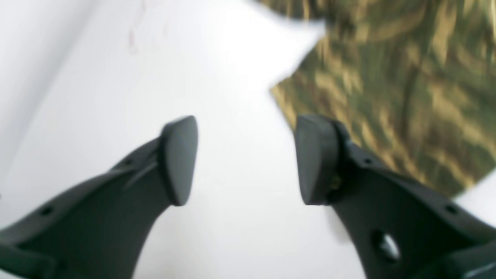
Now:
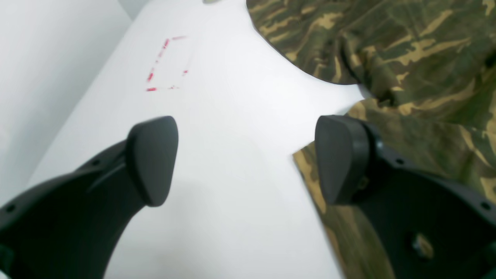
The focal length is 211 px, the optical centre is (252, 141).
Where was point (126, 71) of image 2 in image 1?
[105, 39]
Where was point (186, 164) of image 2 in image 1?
[171, 107]
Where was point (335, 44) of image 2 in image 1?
out of view
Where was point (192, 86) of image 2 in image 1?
[172, 43]
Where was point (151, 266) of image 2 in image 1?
hidden
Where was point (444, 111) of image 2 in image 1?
[393, 34]
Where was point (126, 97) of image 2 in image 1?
[107, 62]
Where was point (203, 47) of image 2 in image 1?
[180, 9]
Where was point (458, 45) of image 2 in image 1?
out of view
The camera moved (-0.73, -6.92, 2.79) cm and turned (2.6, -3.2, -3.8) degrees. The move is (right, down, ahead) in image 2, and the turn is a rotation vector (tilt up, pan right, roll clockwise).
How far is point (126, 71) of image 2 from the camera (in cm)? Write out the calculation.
Match in image 1: (105, 39)
Lens distortion: small
Corrected for the turn = (105, 39) rotated by (-2.6, 3.2, 3.8) degrees = (131, 45)
Shift in y = 45 - 71 = -26 px
Pixels from centre = 45 - 141 = -96 px
Depth = (focal length * move down - pixels from centre * move ahead) / shift = (211 * (-6.92) - (-96) * 2.79) / (-26) = (-1460.12 - (-267.84)) / (-26) = -1192.28 / (-26) = 45.9 cm
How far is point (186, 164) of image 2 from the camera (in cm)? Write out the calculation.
Match in image 1: (171, 107)
Lens distortion: small
Corrected for the turn = (171, 107) rotated by (-2.6, 3.2, 3.8) degrees = (187, 113)
Shift in y = 113 - 164 = -51 px
Pixels from centre = 113 - 141 = -28 px
Depth = (focal length * move down - pixels from centre * move ahead) / shift = (211 * (-6.92) - (-28) * 2.79) / (-51) = (-1460.12 - (-78.12)) / (-51) = -1382 / (-51) = 27.1 cm
